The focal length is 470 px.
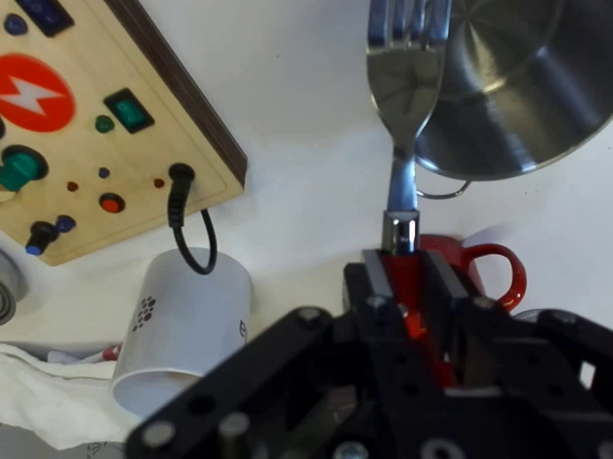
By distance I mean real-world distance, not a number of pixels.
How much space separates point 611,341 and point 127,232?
0.257 meters

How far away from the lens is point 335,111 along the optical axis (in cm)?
26.3

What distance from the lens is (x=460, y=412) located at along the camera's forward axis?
85 mm

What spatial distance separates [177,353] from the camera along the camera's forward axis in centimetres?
27.9

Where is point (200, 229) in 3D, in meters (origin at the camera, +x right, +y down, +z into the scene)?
(-0.074, 0.000, 0.328)

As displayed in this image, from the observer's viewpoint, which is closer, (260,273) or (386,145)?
(386,145)

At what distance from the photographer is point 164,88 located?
22.6 cm

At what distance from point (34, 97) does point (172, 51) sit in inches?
2.75

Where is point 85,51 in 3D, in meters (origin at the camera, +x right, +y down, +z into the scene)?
(-0.100, -0.081, 0.214)

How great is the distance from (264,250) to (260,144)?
0.299ft

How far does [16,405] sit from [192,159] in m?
0.402

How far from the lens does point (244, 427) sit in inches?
3.41

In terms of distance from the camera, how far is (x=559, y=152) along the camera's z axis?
200 mm

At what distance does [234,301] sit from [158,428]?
0.246m

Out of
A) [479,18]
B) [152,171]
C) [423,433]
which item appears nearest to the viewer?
[423,433]

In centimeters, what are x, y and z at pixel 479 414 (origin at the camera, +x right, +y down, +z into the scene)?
(3.4, 3.6, 9.0)

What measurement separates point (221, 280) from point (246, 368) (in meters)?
0.236

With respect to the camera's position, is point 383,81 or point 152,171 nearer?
point 383,81

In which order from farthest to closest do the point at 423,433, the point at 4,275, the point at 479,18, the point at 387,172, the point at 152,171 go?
the point at 4,275
the point at 387,172
the point at 152,171
the point at 479,18
the point at 423,433

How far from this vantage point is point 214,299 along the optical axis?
0.319 m

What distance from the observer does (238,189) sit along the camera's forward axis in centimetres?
26.6

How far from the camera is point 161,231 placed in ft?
1.083

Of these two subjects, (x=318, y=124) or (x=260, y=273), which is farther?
(x=260, y=273)
